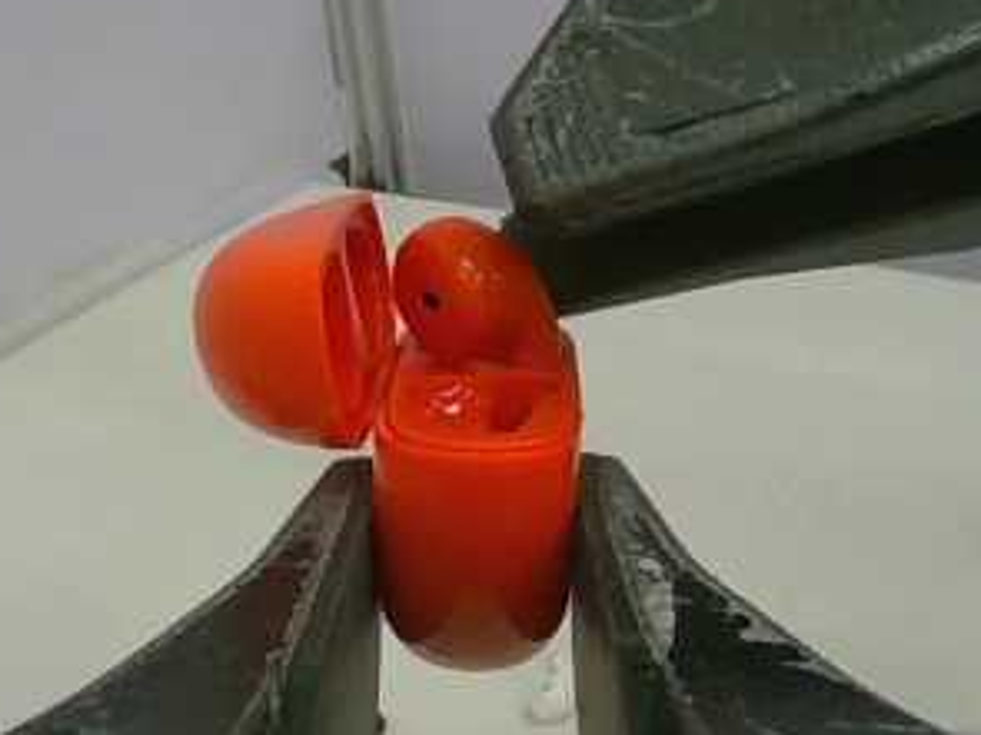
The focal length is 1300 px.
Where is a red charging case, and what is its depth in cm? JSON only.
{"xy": [473, 427], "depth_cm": 12.3}
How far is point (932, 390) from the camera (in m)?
0.614
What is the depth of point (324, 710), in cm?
8.7
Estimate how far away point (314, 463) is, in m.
0.610
